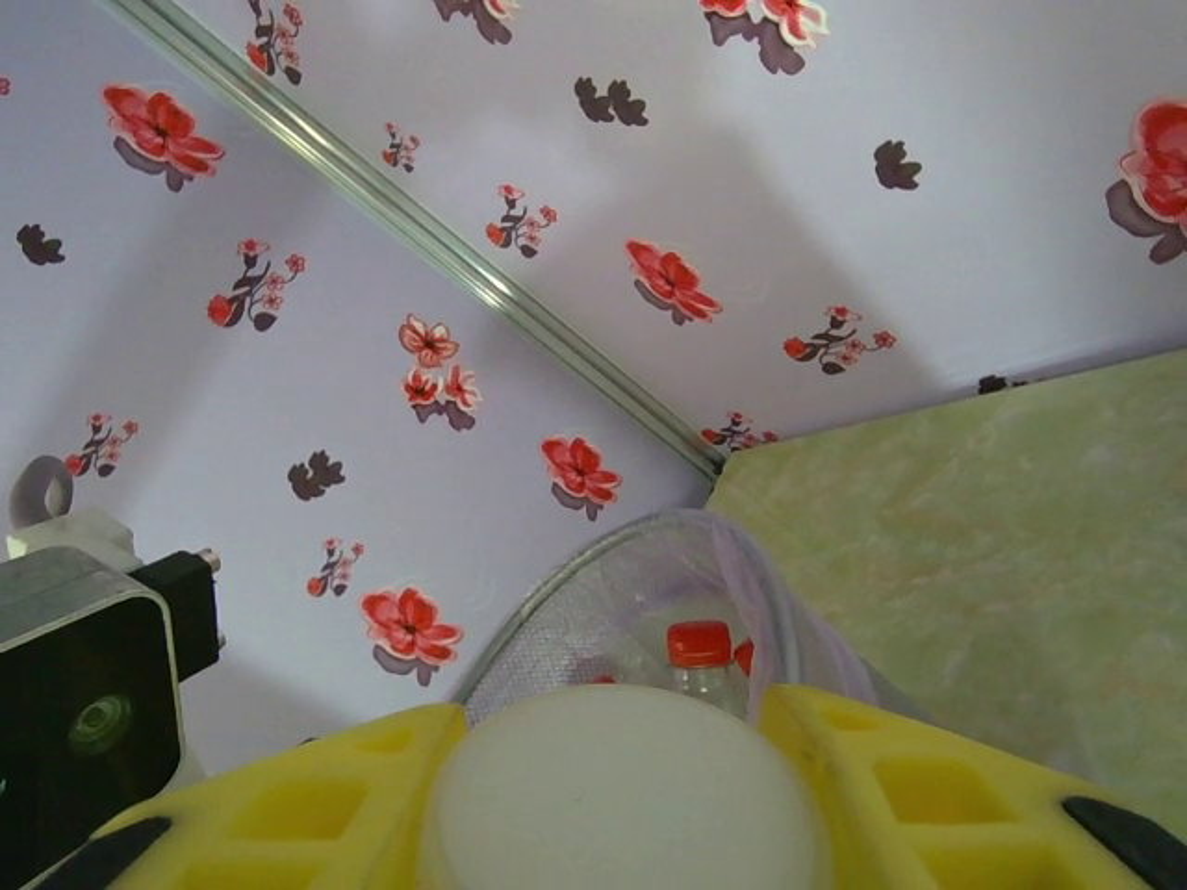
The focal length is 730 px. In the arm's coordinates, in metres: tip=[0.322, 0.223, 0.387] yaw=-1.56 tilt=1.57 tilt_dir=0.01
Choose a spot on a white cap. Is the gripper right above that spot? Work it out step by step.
White cap: pixel (622, 770)
Going straight down, the gripper lands: below the picture
Gap right in the picture: about 0.009 m
Gap up in the picture: about -0.016 m, ignoring height (the point only appears above the landing spot because of the viewpoint)
Picture right, in the arm's axes = (cos(yaw), sin(yaw)) = (cos(-1.56), sin(-1.56)) = (0.011, -1.000)
Picture up, in the arm's axes = (-sin(yaw), cos(yaw)) = (1.000, 0.011)
Move = gap right * picture right + gap up * picture up = 0.009 * (0.011, -1.000) + (-0.016) * (1.000, 0.011) = (-0.016, -0.009) m
Target = tip + move = (0.322, 0.223) + (-0.016, -0.009) = (0.306, 0.214) m
Distance to move = sqrt((-0.016)^2 + (-0.009)^2) = 0.018 m
Lined up (within 0.02 m)? 0.018 < 0.02, so yes
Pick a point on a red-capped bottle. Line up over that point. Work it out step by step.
Red-capped bottle: pixel (700, 649)
Going straight down, the gripper lands: below the picture
Gap right in the picture: about -0.086 m
Gap up in the picture: about 0.200 m
Picture right, in the arm's axes = (cos(yaw), sin(yaw)) = (cos(-1.56), sin(-1.56)) = (0.011, -1.000)
Picture up, in the arm's axes = (-sin(yaw), cos(yaw)) = (1.000, 0.011)
Move = gap right * picture right + gap up * picture up = -0.086 * (0.011, -1.000) + 0.200 * (1.000, 0.011) = (0.199, 0.088) m
Target = tip + move = (0.322, 0.223) + (0.199, 0.088) = (0.521, 0.311) m
Distance to move = sqrt(0.199^2 + 0.088^2) = 0.218 m
Lined up to begin with (within 0.02 m)? 0.218 >= 0.02, so no
